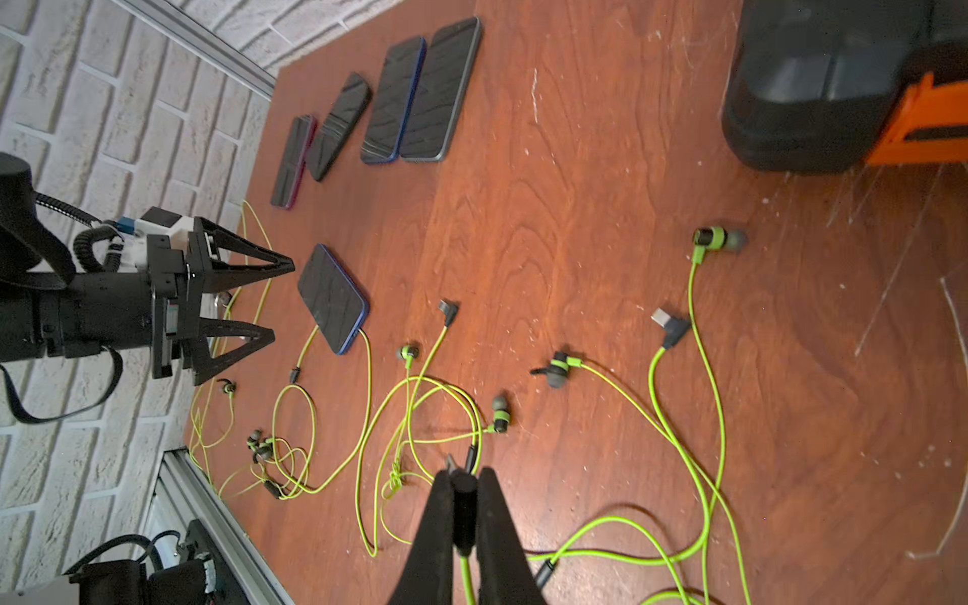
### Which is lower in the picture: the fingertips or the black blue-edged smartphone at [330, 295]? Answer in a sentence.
In the picture, the fingertips appear lower than the black blue-edged smartphone at [330, 295].

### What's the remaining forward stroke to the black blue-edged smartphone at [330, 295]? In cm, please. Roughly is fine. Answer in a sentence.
The forward offset of the black blue-edged smartphone at [330, 295] from the gripper's fingertips along the gripper's axis is 31 cm.

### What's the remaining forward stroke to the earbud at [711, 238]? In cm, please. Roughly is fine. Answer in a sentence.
The forward offset of the earbud at [711, 238] from the gripper's fingertips along the gripper's axis is 13 cm.

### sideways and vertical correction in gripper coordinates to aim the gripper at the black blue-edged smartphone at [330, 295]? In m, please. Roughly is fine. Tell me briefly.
Shift 0.17 m left and 0.10 m down.

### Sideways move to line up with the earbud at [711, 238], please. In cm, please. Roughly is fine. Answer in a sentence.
Seen from the wrist camera, the earbud at [711, 238] is offset from the fingertips by 14 cm right.

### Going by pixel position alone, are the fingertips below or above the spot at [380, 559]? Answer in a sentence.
In the photo, the fingertips are above the spot at [380, 559].

